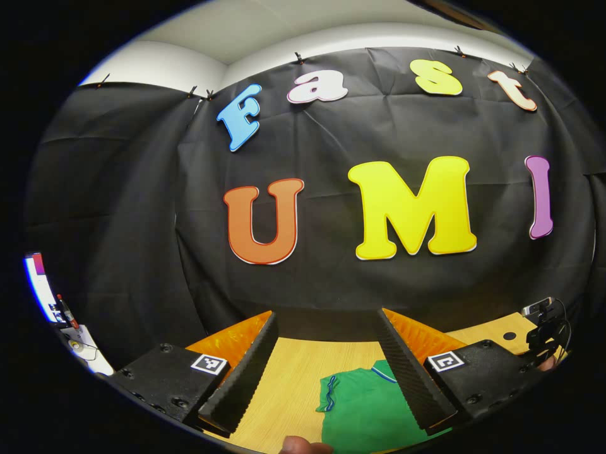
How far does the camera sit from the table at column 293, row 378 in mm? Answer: 389 millimeters
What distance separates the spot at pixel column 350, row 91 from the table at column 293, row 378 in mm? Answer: 1033 millimeters
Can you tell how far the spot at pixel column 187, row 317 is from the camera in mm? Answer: 618 millimeters
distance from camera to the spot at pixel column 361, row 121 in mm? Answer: 528 millimeters
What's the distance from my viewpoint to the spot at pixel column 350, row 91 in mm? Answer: 549 millimeters
